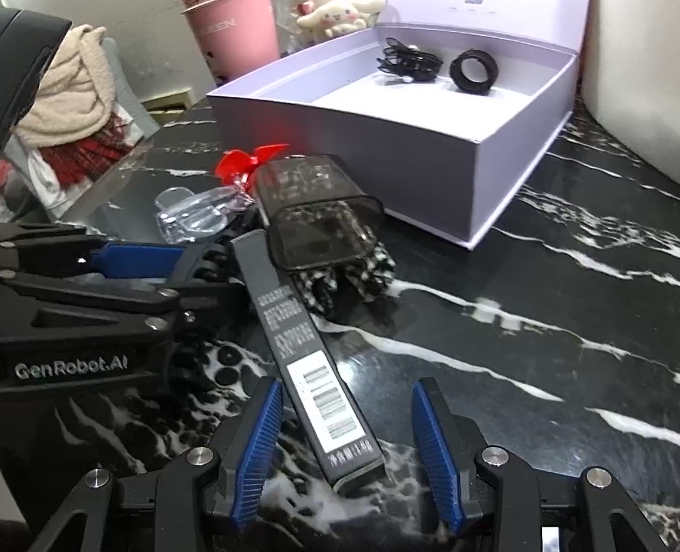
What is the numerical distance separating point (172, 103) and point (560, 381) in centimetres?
116.0

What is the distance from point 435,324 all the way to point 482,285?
3.1cm

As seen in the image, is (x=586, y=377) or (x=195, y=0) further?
(x=195, y=0)

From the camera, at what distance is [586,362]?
11.9 centimetres

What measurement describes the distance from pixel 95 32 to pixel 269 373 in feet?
3.567

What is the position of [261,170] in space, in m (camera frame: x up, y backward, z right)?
(0.045, -0.148, -0.033)

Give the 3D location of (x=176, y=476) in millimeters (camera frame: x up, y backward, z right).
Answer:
(-43, -64, -36)

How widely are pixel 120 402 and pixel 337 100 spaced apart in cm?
30.7

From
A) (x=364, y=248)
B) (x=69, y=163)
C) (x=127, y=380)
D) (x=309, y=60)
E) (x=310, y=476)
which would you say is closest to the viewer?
(x=127, y=380)

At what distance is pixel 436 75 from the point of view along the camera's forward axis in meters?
0.326

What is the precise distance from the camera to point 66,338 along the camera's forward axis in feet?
0.231

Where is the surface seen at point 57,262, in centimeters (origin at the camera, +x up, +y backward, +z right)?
(0.8, -13.0, -13.1)

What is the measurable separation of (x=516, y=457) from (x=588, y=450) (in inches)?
2.32

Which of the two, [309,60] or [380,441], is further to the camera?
[309,60]

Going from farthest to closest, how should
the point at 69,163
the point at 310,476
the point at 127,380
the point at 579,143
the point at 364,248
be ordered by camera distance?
the point at 69,163 > the point at 579,143 > the point at 364,248 > the point at 310,476 > the point at 127,380

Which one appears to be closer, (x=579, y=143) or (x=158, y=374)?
(x=158, y=374)

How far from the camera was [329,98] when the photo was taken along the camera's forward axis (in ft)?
1.066

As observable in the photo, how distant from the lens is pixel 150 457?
4.91 inches

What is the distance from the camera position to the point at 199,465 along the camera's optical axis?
0.227 feet

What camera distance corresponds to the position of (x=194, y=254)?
178mm

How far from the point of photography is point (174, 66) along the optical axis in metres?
0.832

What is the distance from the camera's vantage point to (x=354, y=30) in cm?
32.9

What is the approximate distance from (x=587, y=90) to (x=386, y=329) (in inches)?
12.19
